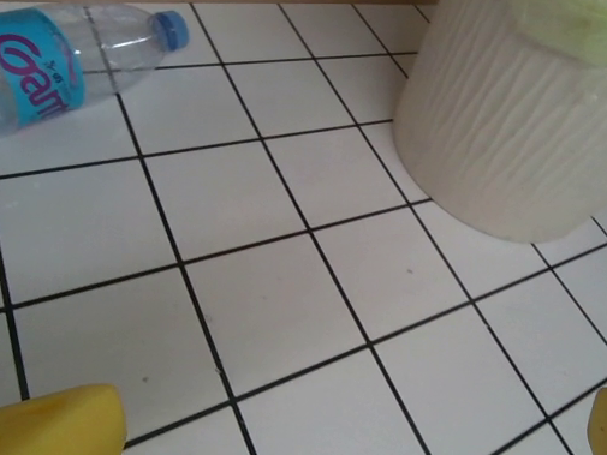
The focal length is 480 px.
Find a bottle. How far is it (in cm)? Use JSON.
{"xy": [52, 60], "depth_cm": 30.9}
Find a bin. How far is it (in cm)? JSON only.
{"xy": [543, 102], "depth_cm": 31.2}
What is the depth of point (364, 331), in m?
0.34
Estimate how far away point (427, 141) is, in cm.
40.3
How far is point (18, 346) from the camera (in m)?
0.27
